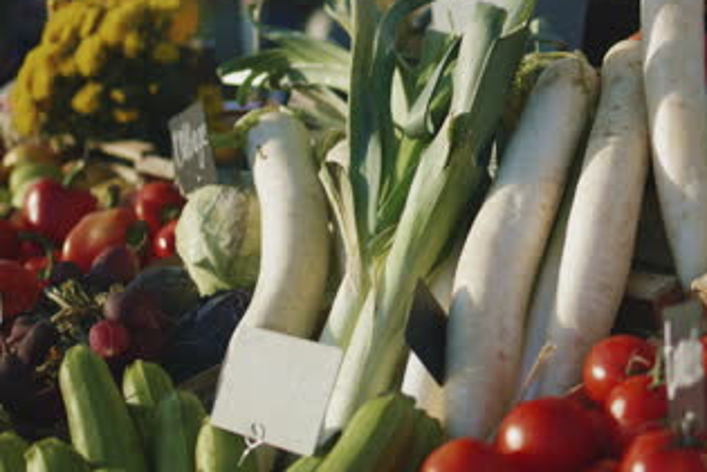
How broad is the white paper card, in m? Number only.
=> 0.11
I'd like the real length of the white price tag seen at [685, 367], please. Measure in m. Number only.
=> 0.09
Ranking the white paper card and the white price tag seen at [685, 367] by distance from the camera, which comes out farther?
=> white paper card
Could you estimate how far the white daikon radish seen at [678, 84] is from the camera, in m? Number only.
=> 1.42
